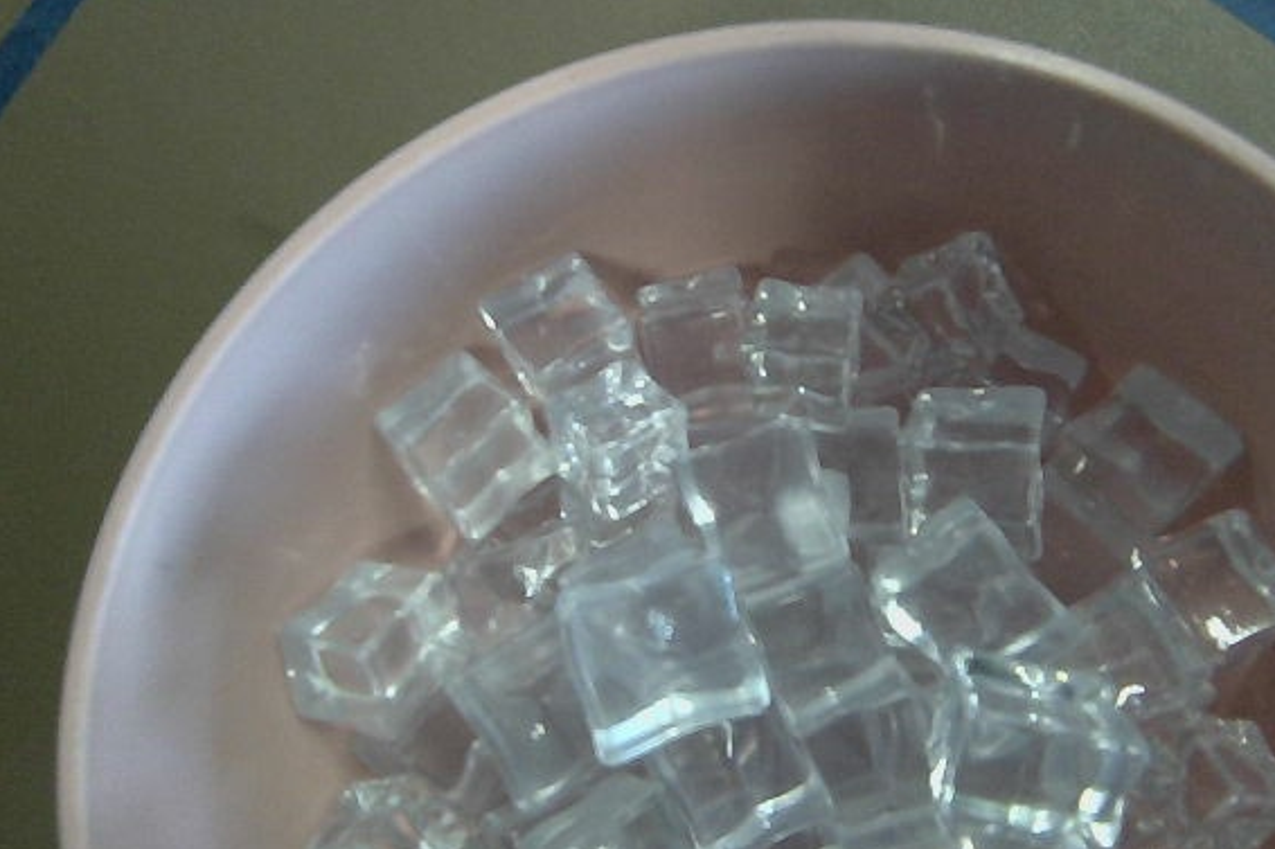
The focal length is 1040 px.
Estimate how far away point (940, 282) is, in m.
0.181
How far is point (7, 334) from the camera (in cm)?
23.6
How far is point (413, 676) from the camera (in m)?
0.180
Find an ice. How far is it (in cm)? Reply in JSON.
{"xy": [462, 435], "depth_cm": 18.5}
